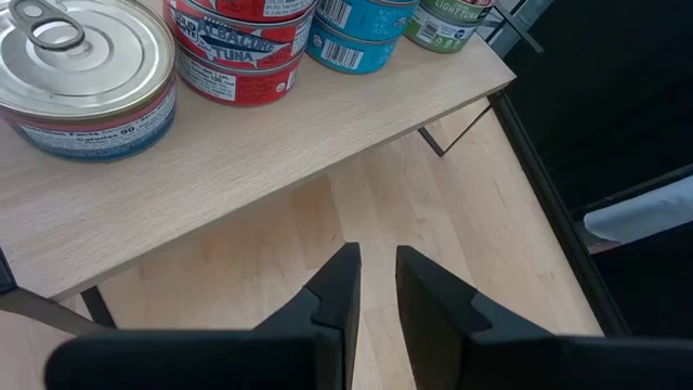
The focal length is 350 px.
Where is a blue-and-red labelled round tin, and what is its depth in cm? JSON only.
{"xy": [242, 44], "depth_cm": 18.3}
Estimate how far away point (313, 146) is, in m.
0.230
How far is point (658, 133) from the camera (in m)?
1.097
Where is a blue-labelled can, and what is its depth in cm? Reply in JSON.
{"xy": [369, 20], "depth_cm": 22.9}
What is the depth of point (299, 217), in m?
0.363
